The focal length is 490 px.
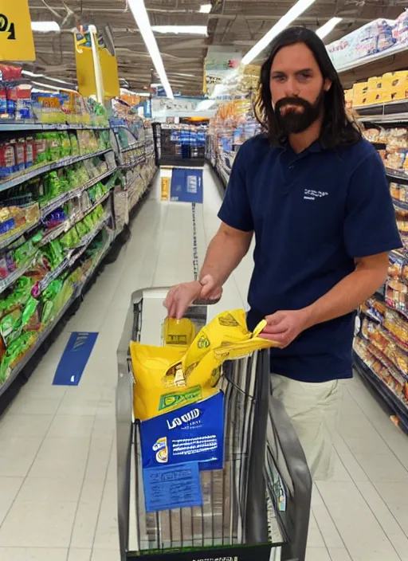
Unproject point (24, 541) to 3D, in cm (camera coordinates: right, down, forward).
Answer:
(-77, 111, 209)

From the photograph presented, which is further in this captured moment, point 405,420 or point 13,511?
point 405,420

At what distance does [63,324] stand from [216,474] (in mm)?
3278

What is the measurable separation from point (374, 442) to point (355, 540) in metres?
0.79

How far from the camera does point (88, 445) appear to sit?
8.99 feet

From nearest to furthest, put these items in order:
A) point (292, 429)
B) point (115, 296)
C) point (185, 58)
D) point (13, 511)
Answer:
point (292, 429) → point (13, 511) → point (115, 296) → point (185, 58)

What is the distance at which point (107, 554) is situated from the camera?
6.68 ft

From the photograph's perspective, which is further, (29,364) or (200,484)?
(29,364)

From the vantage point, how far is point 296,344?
4.76 feet

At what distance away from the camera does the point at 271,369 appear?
60.1 inches

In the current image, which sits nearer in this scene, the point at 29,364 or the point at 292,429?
the point at 292,429

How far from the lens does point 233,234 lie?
164 cm

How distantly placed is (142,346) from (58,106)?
3.30 m

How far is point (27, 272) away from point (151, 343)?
102 cm

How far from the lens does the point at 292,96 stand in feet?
4.34

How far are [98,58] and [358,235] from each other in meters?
5.75

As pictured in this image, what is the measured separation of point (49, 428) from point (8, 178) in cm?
148

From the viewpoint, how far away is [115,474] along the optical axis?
251 cm

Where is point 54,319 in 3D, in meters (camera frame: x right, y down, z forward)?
(-1.16, 0.31, 3.81)

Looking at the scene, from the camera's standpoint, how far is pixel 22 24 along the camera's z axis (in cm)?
304

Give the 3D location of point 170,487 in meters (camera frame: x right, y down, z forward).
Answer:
(-0.08, 0.48, 1.15)

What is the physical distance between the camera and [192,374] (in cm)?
112

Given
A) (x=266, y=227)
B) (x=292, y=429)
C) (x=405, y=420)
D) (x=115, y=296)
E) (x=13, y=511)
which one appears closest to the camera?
(x=292, y=429)
